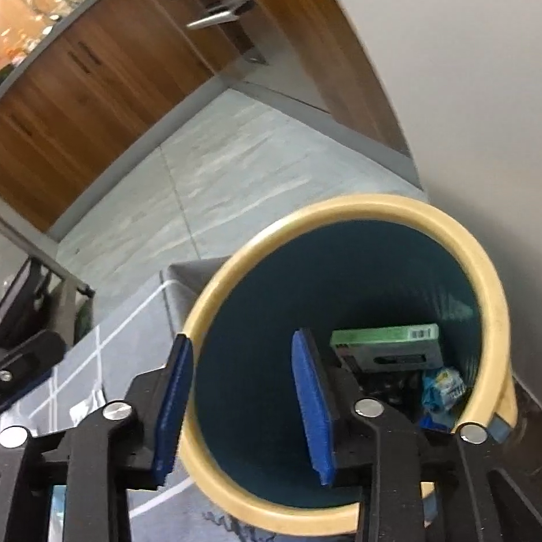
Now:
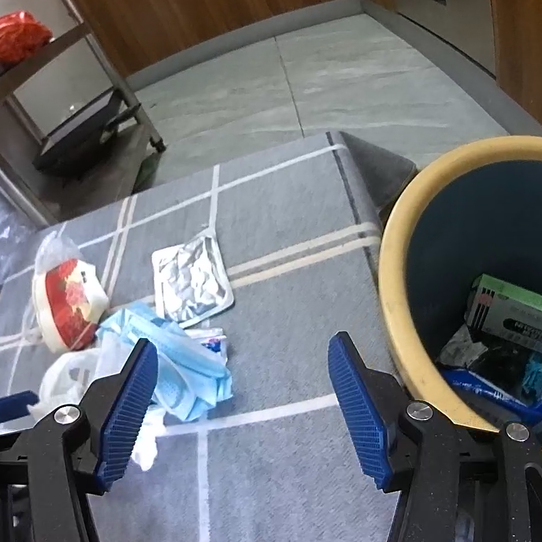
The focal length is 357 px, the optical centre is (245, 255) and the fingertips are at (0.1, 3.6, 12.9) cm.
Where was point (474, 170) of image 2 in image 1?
[264, 259]
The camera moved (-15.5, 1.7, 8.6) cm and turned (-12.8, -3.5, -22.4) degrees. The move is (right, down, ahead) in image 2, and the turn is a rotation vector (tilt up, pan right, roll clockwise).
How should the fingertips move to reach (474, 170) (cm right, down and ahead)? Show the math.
Match in image 1: (264, 259)
Lens distortion: too large to triangulate
Estimated depth ≈ 23.7 cm
Right of the camera ≈ 18.3 cm
Down from the camera ≈ -6.8 cm
From the fingertips = (right, down, depth) - fingertips = (18.3, -6.8, 23.7) - (0.1, 3.6, 12.9) = (18.2, -10.4, 10.8) cm
Between the fingers? no
